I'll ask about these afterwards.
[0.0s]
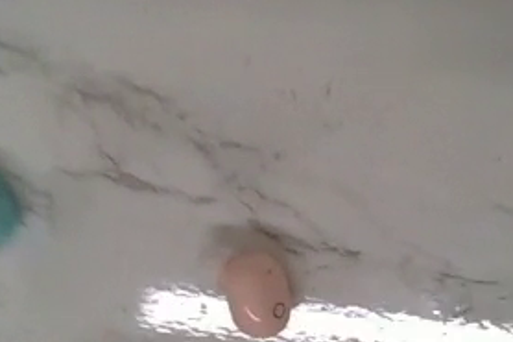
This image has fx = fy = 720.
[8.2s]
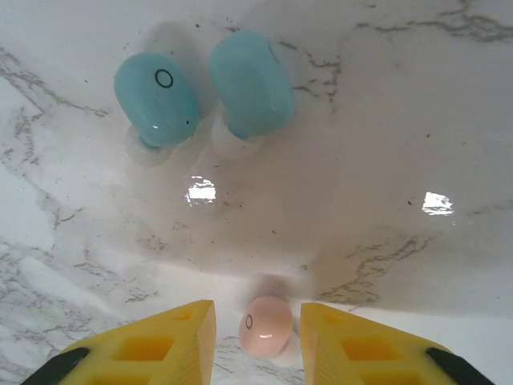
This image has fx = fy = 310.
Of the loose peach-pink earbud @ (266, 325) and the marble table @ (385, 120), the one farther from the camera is the loose peach-pink earbud.
